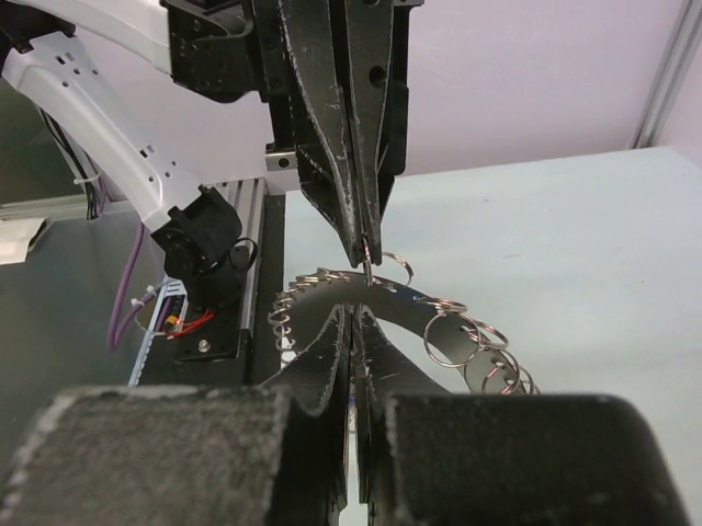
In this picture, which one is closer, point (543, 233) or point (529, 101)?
point (543, 233)

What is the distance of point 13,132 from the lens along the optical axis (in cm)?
74.5

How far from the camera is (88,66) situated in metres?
0.411

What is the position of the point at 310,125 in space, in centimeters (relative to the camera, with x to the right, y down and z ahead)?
(-2.3, -7.1, 21.9)

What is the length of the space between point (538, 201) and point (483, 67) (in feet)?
0.785

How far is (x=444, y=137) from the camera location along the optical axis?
0.775 meters

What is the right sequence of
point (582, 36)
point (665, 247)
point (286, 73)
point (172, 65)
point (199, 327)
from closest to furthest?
point (286, 73) → point (172, 65) → point (199, 327) → point (665, 247) → point (582, 36)

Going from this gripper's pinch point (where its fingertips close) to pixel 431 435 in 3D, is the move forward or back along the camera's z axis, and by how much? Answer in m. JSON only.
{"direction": "back", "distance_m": 0.117}

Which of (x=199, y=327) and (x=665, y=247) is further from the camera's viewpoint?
(x=665, y=247)

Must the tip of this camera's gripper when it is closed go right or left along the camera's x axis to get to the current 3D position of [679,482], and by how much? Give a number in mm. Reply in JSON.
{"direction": "right", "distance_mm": 275}

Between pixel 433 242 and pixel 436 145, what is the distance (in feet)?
0.825

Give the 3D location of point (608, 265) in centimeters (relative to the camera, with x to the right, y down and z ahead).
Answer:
(33.0, 0.1, 55.7)

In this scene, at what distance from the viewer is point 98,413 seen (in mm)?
33

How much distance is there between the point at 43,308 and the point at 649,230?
0.851 metres

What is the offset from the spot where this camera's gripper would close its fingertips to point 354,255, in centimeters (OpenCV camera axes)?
(0.1, -2.1, 3.8)

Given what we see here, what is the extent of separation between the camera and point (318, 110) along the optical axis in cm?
19.3

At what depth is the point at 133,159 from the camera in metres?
0.426

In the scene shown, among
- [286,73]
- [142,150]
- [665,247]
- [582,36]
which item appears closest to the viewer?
[286,73]

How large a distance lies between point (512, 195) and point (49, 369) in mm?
684

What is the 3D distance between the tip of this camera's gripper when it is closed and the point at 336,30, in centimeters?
13.3

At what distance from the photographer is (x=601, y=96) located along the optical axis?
0.755 metres

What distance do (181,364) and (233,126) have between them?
16.58 inches

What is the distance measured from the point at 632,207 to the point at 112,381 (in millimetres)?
746

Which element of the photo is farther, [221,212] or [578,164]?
[578,164]

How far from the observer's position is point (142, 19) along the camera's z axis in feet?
1.013

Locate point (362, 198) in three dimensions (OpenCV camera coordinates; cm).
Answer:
(0.3, -2.9, 19.0)

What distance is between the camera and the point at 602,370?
444 mm
